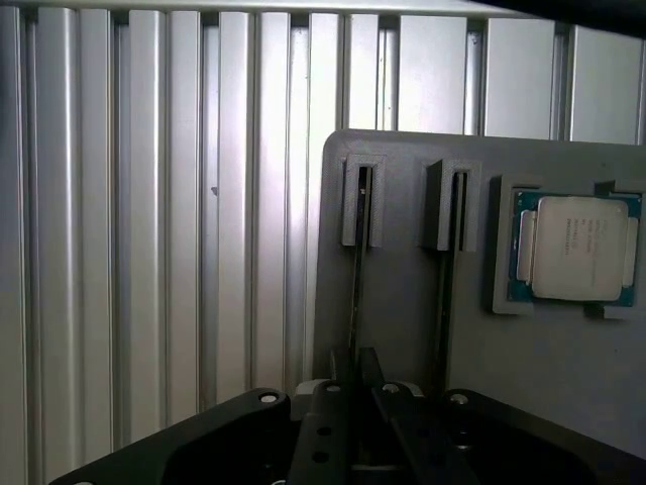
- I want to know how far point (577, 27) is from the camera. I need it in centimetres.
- ~17.7 centimetres.
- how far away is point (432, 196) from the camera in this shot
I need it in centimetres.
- ~16.1 centimetres.
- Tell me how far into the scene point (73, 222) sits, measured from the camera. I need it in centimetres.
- ~18.0 centimetres.
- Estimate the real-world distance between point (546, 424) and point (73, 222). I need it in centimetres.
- ~19.5 centimetres.
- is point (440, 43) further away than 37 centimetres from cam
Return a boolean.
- False
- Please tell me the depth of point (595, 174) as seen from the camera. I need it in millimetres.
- ~173 millimetres.
